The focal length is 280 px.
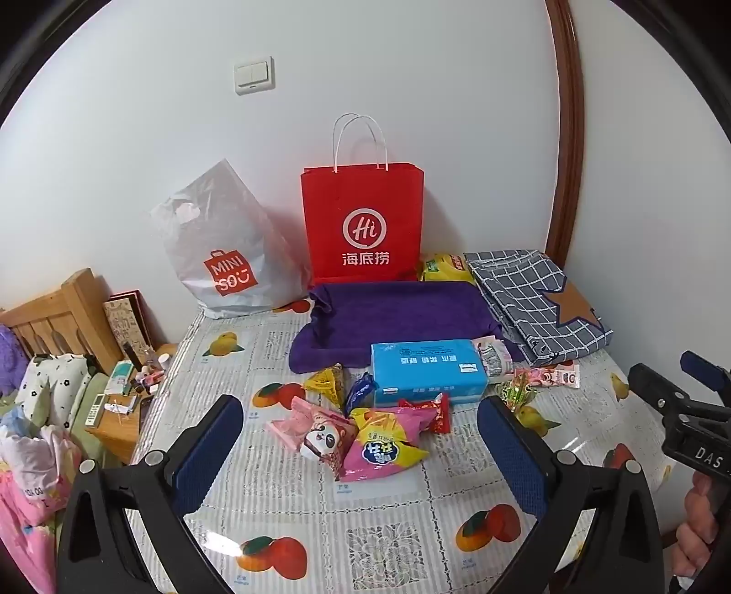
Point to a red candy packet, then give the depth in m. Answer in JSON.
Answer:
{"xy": [442, 417], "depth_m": 0.335}

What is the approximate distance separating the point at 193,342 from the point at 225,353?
0.310ft

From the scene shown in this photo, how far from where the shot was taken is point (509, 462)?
79 mm

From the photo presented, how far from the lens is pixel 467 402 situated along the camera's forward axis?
14.67 inches

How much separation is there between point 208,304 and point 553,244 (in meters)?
0.927

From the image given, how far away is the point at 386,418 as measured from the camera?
29.5cm

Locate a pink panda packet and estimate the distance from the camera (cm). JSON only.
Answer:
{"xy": [320, 435], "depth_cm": 28.6}

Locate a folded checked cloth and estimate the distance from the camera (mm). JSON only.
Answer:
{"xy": [534, 296], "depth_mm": 549}

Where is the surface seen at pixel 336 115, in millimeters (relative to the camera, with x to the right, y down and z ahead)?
(-53, -432, 485)

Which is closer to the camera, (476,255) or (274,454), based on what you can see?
(274,454)

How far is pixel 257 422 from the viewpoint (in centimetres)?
35.7

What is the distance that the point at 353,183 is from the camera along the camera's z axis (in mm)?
468

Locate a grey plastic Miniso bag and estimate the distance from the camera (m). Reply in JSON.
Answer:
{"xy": [229, 246], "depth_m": 0.456}

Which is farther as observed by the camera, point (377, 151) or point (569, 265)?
point (569, 265)

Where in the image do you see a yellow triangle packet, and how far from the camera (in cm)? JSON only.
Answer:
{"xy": [327, 381], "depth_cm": 35.5}

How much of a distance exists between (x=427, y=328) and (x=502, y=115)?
1.852 ft

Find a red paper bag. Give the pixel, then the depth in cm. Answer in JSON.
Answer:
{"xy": [363, 220], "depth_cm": 51.3}

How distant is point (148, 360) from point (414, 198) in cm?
80.3

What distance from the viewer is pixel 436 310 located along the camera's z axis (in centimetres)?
55.5

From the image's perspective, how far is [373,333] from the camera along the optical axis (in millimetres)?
505

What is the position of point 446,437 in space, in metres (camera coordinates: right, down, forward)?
(0.112, 0.158, 0.334)

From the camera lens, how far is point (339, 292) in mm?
585

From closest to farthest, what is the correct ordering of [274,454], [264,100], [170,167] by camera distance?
1. [274,454]
2. [264,100]
3. [170,167]
